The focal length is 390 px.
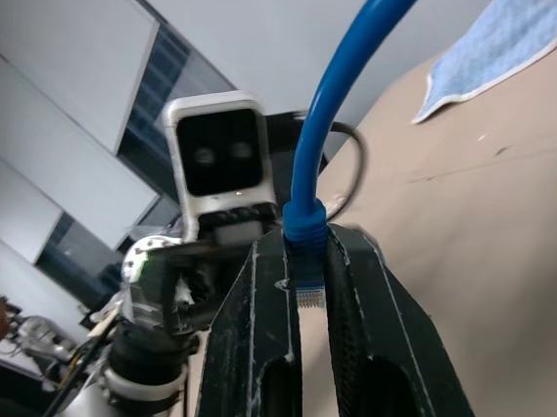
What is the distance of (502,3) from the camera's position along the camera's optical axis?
1.601ft

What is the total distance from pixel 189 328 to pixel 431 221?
0.25 meters

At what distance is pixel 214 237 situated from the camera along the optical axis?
0.630 feet

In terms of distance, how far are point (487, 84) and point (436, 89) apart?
10.8 centimetres

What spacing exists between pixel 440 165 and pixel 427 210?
72mm

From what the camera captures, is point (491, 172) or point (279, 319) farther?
point (491, 172)

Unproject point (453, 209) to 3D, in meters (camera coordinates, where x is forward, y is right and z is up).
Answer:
(0.328, 0.148, -0.001)

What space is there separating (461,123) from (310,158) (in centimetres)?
42.6

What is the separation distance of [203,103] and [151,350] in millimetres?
178

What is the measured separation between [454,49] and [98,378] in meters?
0.58

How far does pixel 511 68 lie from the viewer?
1.417ft

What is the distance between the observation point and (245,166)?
19.4 cm

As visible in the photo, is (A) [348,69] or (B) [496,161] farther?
(B) [496,161]

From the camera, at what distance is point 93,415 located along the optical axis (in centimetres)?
26.7

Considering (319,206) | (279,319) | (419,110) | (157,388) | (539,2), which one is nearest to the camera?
(279,319)

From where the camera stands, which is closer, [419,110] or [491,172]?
[491,172]

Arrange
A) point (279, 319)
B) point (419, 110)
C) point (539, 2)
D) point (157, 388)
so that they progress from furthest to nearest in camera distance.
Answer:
point (419, 110) > point (539, 2) > point (157, 388) > point (279, 319)

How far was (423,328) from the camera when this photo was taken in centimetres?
6.3

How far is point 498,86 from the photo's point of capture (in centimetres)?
43.1

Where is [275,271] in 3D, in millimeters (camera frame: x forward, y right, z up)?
(72, -1, -12)

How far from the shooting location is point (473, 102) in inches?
17.94

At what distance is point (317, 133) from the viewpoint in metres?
0.07

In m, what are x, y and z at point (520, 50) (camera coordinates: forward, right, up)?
(0.430, 0.271, 0.178)
